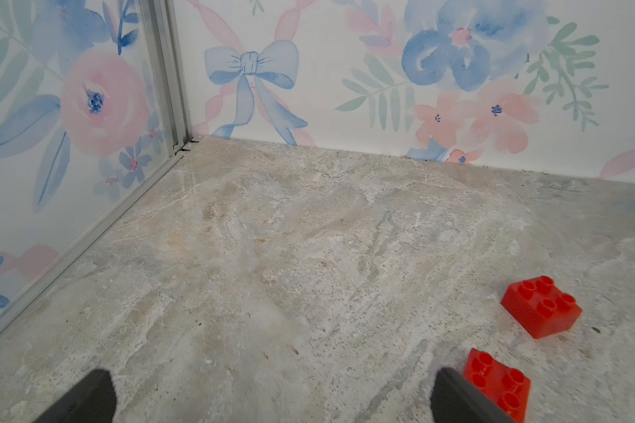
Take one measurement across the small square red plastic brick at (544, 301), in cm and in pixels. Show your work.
Actual size ~ 3.7 cm
Edges: (521, 325), (558, 288)
Size in pixels = sqrt((558 - 521)**2 + (325 - 288)**2) = 52 px
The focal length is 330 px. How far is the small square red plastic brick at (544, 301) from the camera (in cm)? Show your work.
Depth = focal length * actual size / size in pixels = 330 * 3.7 / 52 = 23.5 cm
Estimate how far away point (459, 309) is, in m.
0.256
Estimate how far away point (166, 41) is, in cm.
46.5
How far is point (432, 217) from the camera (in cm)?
34.6
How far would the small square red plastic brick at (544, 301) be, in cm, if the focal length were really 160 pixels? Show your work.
Depth = focal length * actual size / size in pixels = 160 * 3.7 / 52 = 11.4 cm
